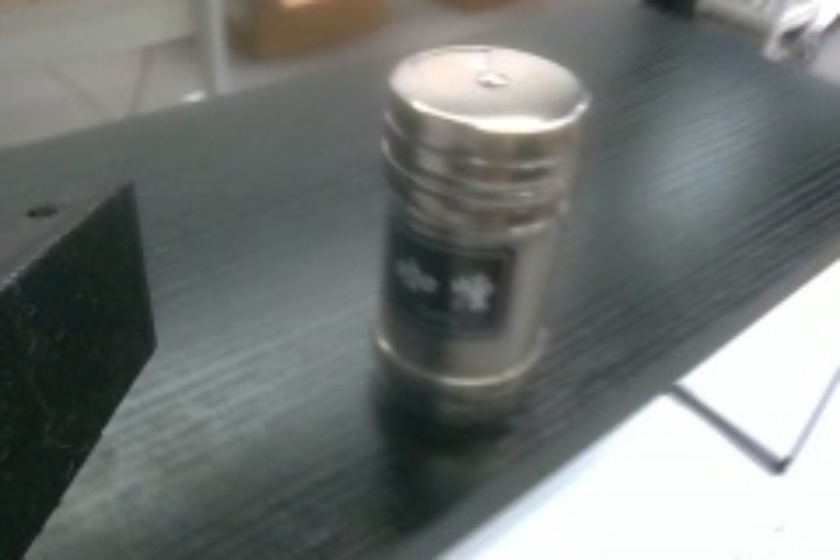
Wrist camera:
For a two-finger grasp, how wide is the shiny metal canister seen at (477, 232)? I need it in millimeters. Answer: roughly 36 mm
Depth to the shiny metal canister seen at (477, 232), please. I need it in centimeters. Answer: 14.9 cm.
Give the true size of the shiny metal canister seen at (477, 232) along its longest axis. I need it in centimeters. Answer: Around 8.6 cm, longest side.
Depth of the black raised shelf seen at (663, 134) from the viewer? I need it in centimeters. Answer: 31.2 cm.
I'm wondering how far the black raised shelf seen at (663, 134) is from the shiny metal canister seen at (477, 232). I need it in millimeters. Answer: Around 187 mm.
